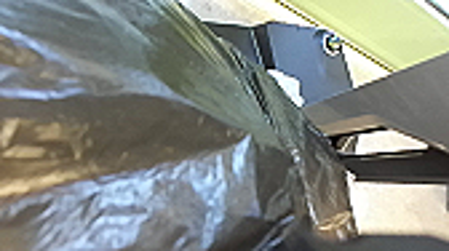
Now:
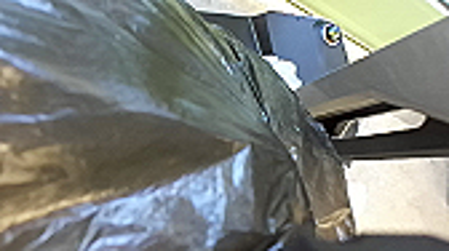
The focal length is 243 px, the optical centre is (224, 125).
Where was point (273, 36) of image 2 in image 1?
[275, 48]
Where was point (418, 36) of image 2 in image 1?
[429, 66]
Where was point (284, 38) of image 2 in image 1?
[286, 49]
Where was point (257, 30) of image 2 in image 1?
[260, 44]
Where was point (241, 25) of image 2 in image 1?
[244, 37]
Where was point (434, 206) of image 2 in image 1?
[433, 213]
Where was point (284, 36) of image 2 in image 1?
[286, 46]
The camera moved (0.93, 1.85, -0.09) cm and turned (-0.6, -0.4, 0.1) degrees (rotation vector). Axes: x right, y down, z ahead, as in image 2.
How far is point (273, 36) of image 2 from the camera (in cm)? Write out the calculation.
Match in image 1: (275, 48)
Lens distortion: small
With the camera's turn undone = (275, 48) rotated by (0.6, 0.4, -0.1) degrees = (277, 45)
Disparity in y = 45 − 36 = 9 px, too small to triangulate
Estimated depth ≈ 56.5 cm
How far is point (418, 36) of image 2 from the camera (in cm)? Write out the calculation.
Match in image 1: (429, 66)
Lens distortion: small
With the camera's turn undone = (429, 66) rotated by (0.6, 0.4, -0.1) degrees = (432, 63)
Disparity in y = 63 − 36 = 27 px
Pixels from centre = 63 − 125 = -62 px
Depth = (focal length × move down − pixels from centre × move ahead) / disparity = (243 × 1.85 − (-62) × (-0.09)) / 27 = (449.55 − 5.58) / 27 = 443.97 / 27 = 16.4 cm
